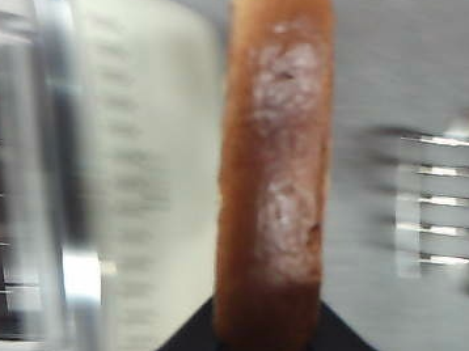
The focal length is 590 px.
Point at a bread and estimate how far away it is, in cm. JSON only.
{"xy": [275, 130], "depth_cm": 9.2}
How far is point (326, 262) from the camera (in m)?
0.410
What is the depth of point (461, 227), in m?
0.374
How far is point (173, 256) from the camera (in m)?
0.340
